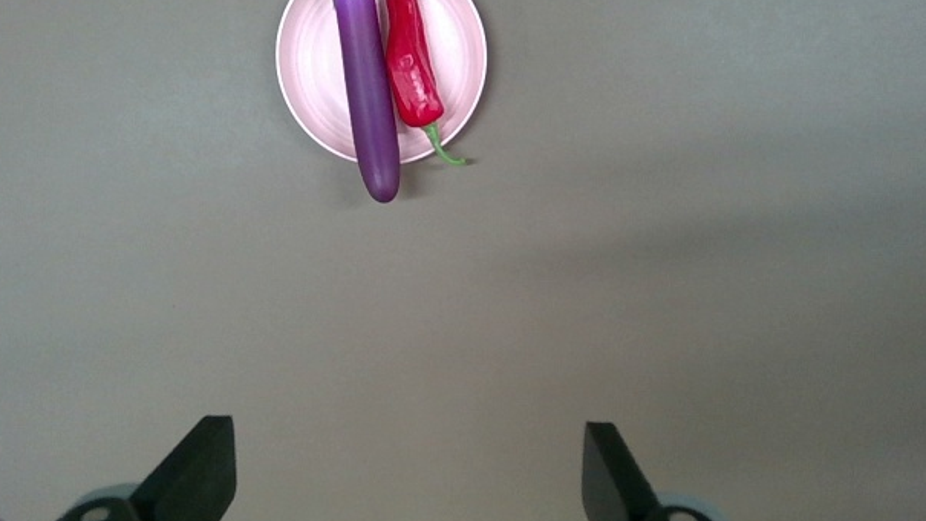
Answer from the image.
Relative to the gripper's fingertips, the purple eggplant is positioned 0.061 meters to the left, 0.171 meters up and 0.372 meters forward.
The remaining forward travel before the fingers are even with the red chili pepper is 0.385 meters.
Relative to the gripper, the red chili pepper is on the left.
